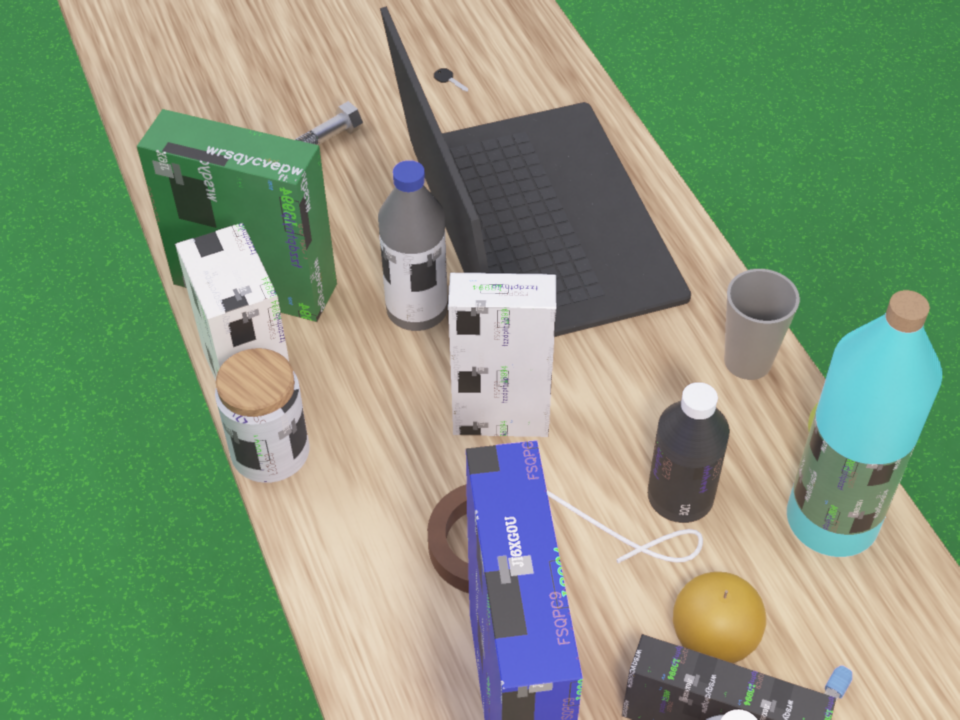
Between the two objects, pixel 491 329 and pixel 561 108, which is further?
pixel 561 108

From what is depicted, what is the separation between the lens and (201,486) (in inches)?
95.29

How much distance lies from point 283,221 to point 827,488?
1.877ft

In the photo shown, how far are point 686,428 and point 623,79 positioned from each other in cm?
192.9

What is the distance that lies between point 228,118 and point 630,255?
51.9 cm

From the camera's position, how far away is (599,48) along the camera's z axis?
122.76 inches

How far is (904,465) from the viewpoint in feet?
4.004

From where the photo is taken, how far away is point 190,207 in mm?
1414

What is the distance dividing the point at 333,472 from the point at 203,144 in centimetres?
34.1

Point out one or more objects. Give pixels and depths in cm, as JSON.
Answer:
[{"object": "jar", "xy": [262, 415], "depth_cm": 128.6}]

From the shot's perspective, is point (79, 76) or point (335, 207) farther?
point (79, 76)

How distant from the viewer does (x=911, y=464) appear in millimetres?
2440

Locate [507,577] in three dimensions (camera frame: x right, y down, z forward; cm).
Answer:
(1.9, 15.4, 100.2)

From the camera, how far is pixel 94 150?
2929 mm

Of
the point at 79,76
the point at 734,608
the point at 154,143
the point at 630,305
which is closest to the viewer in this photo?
the point at 734,608

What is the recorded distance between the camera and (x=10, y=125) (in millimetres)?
2977

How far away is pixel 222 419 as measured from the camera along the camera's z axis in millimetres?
1313

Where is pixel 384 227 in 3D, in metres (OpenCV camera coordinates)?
(-0.093, -0.129, 1.384)
